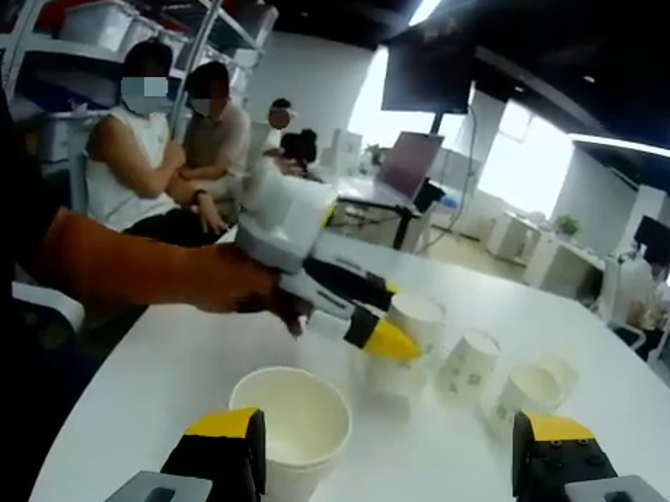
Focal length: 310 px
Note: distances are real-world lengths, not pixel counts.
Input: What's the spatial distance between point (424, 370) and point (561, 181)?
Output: Approximately 604.4 cm.
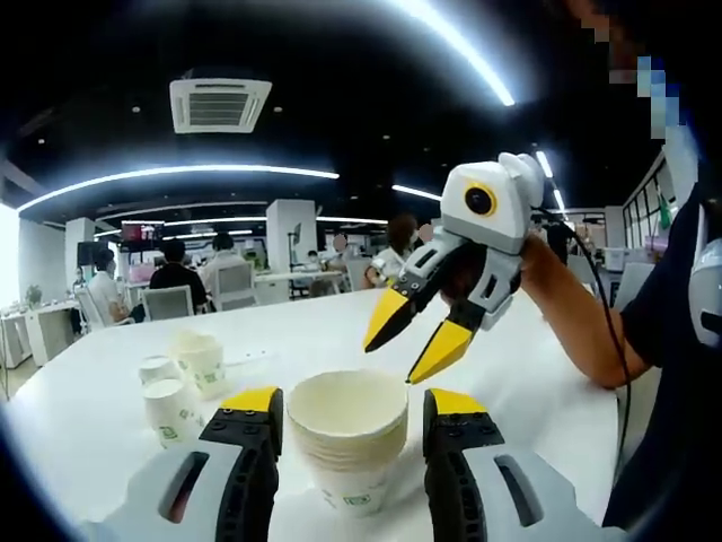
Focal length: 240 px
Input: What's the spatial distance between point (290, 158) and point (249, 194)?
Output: Approximately 202.4 cm.
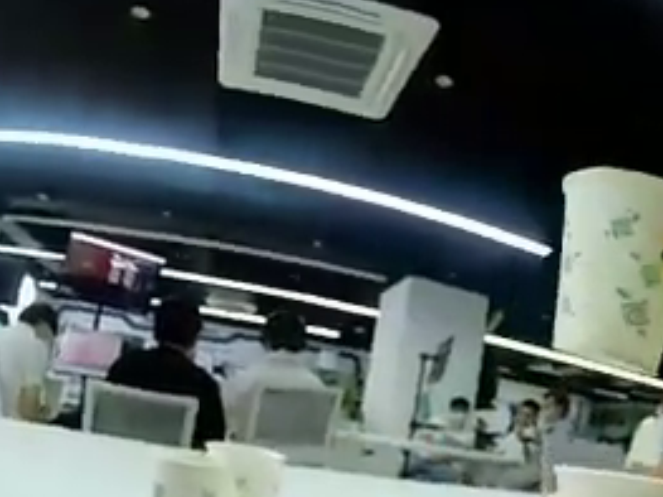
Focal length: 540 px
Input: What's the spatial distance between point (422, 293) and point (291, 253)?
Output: Approximately 148.6 cm.
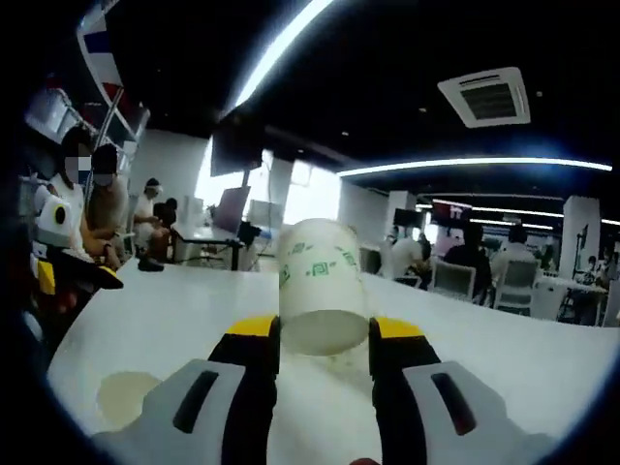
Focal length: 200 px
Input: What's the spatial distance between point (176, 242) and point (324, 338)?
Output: Approximately 296.4 cm.
